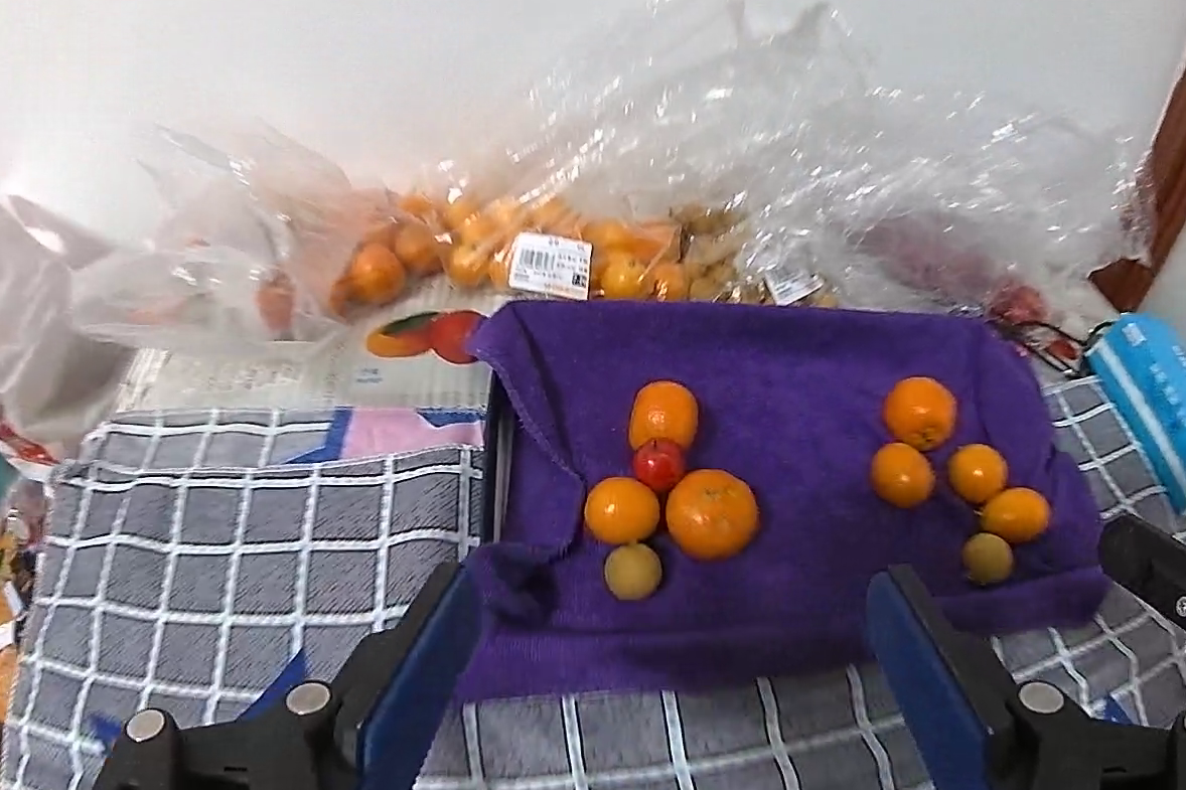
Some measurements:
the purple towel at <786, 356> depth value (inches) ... 15.1
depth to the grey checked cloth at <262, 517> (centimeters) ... 26.2
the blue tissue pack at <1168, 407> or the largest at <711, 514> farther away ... blue tissue pack
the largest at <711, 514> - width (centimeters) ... 4.2
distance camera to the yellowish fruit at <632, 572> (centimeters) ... 25.7
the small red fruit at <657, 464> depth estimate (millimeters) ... 281
